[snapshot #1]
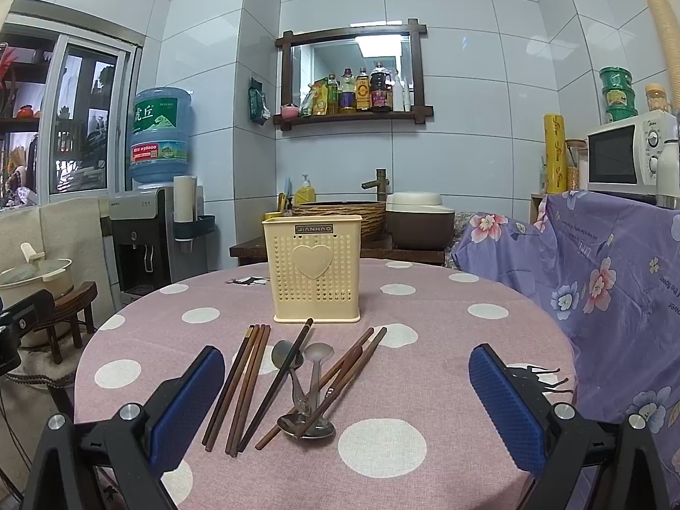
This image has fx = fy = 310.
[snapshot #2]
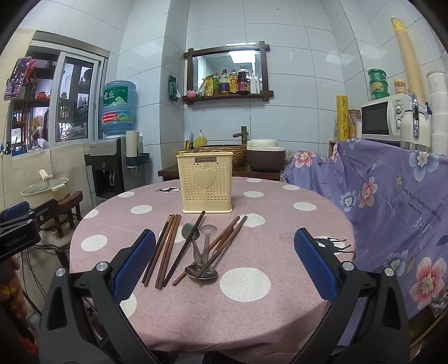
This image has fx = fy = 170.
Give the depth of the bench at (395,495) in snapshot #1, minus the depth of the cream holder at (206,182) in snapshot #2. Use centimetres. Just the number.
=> -27.3
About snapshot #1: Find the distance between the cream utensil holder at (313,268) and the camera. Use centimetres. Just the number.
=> 43.8
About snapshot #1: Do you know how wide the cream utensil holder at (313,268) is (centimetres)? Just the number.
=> 13.1
